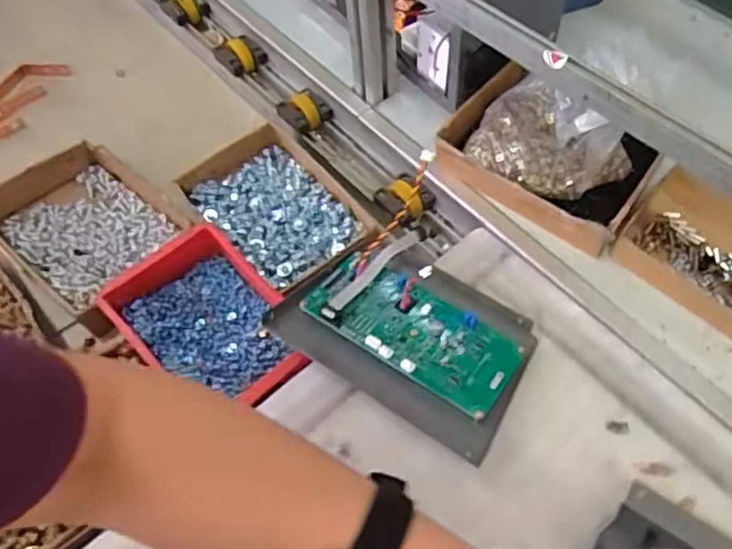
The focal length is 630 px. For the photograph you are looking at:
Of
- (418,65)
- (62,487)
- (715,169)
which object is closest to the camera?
(62,487)

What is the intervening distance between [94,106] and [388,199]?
18.87 inches

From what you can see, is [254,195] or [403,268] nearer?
[403,268]

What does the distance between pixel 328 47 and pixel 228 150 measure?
189 millimetres

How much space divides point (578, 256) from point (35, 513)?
50.3 cm

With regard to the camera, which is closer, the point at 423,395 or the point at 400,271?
the point at 423,395

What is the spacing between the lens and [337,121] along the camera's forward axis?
801 millimetres

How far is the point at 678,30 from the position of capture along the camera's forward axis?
84.1 centimetres

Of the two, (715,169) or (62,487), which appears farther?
(715,169)

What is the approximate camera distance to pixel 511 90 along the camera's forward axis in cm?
66.7

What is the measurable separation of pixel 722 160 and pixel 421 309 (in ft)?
1.02

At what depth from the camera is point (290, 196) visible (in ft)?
2.54

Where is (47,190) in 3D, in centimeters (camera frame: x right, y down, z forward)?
(-37.4, -10.7, 81.1)

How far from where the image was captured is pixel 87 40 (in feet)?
3.48

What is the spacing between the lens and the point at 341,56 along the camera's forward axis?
0.80m

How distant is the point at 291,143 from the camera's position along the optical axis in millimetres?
804

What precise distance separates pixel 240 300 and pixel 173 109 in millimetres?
354

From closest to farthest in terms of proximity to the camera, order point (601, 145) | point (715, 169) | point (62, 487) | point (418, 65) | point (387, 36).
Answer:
point (62, 487), point (715, 169), point (601, 145), point (387, 36), point (418, 65)

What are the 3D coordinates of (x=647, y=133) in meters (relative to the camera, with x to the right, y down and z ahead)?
(0.199, -0.099, 0.411)

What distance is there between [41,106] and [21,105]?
0.02m

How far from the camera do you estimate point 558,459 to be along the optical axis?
1.805 feet

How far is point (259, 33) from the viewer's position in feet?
2.76

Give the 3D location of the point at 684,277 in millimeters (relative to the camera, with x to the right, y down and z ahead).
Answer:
(332, 4, 616)
